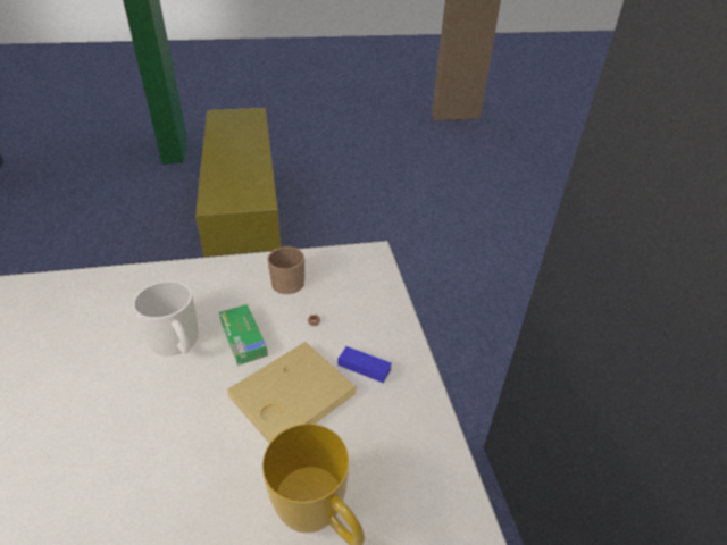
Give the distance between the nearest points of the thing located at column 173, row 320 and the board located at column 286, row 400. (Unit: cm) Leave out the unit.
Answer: 7
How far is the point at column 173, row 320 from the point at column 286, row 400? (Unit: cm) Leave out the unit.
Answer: 17
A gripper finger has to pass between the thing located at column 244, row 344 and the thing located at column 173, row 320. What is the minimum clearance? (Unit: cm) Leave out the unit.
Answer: 3
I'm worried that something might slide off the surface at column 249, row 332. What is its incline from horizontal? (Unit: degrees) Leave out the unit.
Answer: 0
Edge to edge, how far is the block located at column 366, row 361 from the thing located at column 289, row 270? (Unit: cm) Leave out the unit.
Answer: 14
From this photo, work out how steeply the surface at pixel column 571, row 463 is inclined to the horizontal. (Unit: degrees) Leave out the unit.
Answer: 90
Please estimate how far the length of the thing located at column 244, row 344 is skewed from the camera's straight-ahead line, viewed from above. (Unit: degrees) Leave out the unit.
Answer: 27
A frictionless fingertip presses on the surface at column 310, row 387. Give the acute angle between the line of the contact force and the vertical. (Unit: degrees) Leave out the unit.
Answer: 0
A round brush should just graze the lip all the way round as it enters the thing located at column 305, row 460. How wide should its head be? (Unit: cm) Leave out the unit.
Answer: 8
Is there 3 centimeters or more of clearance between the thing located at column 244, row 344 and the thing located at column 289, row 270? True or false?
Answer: true
